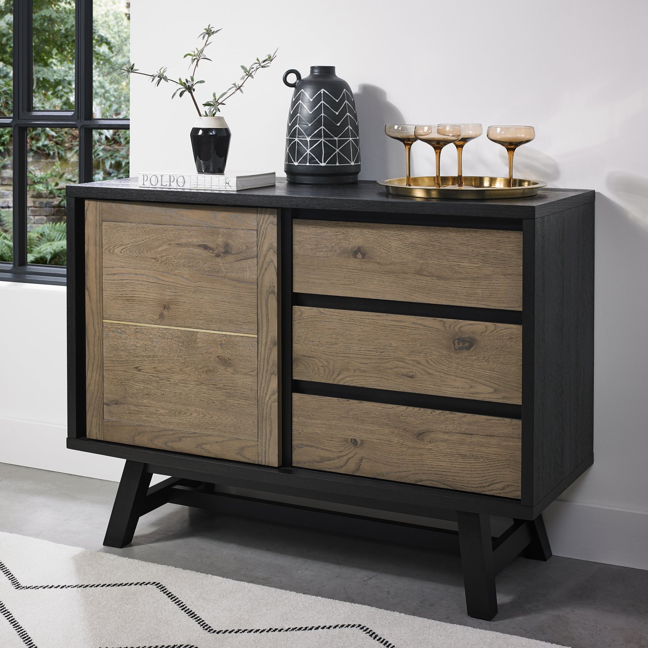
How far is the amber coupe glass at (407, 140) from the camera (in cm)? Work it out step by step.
Edges: (406, 124), (407, 185)
Actual size ≈ 13.3 cm
Apparent size = √((407 − 406)² + (185 − 124)²) = 61 px
Focal length ≈ 1760 px
Distance from the camera = focal length × actual size / apparent size = 1760 × 13.3 / 61 = 383.7 cm
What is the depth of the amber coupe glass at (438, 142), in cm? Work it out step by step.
Edges: (439, 124), (439, 188)
Actual size ≈ 13.8 cm
Apparent size = 188 − 124 = 64 px
Distance from the camera = focal length × actual size / apparent size = 1760 × 13.8 / 64 = 379.5 cm
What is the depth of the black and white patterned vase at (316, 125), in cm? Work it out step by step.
Edges: (320, 66), (322, 184)
Actual size ≈ 27.1 cm
Apparent size = √((322 − 320)² + (184 − 66)²) = 118 px
Distance from the camera = focal length × actual size / apparent size = 1760 × 27.1 / 118 = 404.2 cm
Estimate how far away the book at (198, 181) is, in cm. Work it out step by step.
Edges: (138, 180), (276, 180)
Actual size ≈ 30.5 cm
Apparent size = 276 − 138 = 138 px
Distance from the camera = focal length × actual size / apparent size = 1760 × 30.5 / 138 = 389.0 cm
